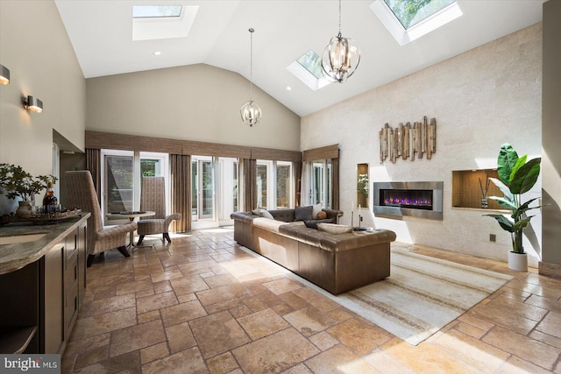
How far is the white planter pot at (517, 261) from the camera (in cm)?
379.1
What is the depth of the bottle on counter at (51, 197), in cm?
230.5
